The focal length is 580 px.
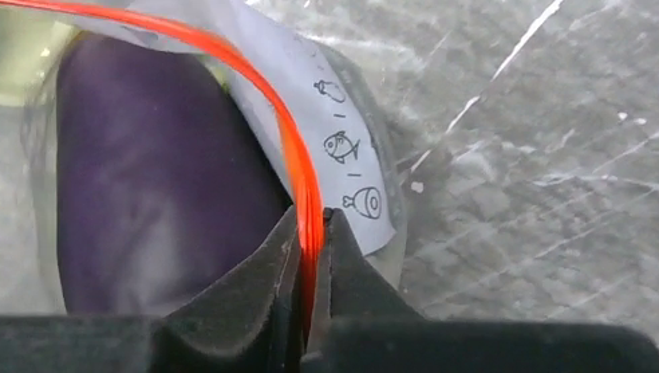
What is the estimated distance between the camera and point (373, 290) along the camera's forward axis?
91 mm

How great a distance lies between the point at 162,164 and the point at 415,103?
197mm

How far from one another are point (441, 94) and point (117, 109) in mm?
207

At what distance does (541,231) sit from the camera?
13.07 inches

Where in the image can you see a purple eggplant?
(149, 175)

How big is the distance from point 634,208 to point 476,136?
0.097 m

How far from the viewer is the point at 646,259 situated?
1.071 ft

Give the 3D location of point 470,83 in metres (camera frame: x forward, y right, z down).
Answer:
(0.330, 0.081, -0.059)

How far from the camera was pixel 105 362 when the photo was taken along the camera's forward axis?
0.033 m

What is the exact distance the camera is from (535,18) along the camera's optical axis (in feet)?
1.061

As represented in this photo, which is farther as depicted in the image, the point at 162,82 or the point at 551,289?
the point at 551,289

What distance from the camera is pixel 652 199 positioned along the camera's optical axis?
323 millimetres

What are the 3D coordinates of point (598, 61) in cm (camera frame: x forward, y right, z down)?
(32.1, 15.2, -7.1)

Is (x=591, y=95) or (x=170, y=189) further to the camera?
(x=591, y=95)

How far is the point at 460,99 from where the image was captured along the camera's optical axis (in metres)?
0.332

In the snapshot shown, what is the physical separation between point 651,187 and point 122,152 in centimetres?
28.6

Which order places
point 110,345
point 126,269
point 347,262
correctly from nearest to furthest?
point 110,345
point 347,262
point 126,269

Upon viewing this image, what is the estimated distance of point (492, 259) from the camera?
1.103ft
